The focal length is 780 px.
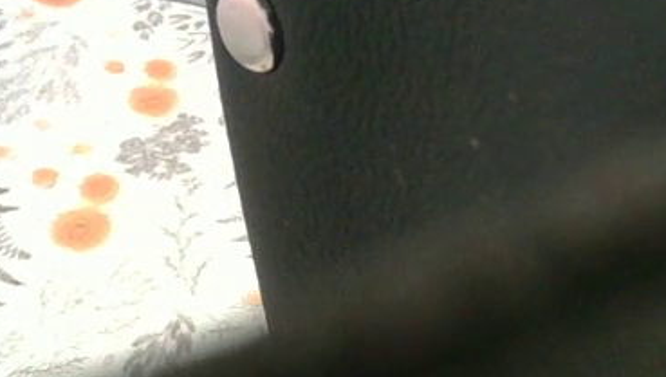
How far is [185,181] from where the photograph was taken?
0.584 meters

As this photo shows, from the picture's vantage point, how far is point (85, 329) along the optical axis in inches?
18.99

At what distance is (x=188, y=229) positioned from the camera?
0.551 meters

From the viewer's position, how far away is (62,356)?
0.467m

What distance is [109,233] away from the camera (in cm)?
53.8

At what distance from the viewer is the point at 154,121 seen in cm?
62.3

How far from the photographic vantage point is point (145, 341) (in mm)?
483

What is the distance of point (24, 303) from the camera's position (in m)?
0.487

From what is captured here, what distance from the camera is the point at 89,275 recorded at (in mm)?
511
